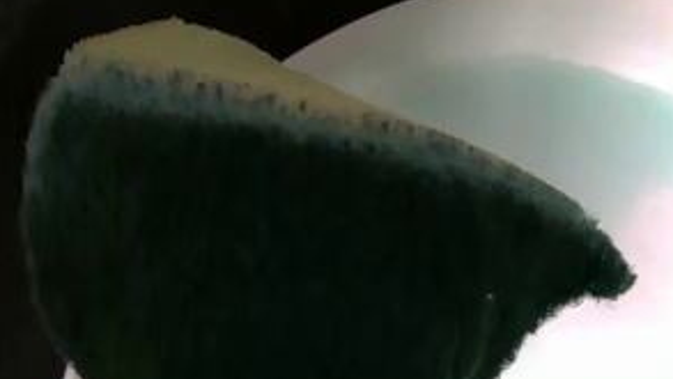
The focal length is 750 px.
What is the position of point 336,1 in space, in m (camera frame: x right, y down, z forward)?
(0.000, -0.037, 0.154)

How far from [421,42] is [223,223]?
0.294 ft

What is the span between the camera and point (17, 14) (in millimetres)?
146

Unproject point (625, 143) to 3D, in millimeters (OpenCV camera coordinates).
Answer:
(60, -9, 161)

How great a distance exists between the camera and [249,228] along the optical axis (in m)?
0.074

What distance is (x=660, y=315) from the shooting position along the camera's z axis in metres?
0.163

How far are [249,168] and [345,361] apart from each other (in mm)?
21

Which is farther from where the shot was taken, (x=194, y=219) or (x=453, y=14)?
(x=453, y=14)

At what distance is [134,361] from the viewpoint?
0.245 feet

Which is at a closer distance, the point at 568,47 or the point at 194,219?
the point at 194,219

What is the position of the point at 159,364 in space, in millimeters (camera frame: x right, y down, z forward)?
(-18, 18, 74)

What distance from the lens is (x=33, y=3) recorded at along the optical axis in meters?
0.146

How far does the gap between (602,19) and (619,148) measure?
26mm

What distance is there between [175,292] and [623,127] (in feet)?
0.384

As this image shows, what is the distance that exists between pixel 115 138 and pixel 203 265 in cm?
1.6

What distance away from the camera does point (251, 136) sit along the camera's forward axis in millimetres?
74

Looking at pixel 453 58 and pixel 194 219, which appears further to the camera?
pixel 453 58

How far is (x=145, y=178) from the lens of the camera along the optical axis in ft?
0.247

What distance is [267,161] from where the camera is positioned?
2.91 inches

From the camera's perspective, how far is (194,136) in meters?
0.074

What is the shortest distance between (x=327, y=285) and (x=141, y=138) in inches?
0.94
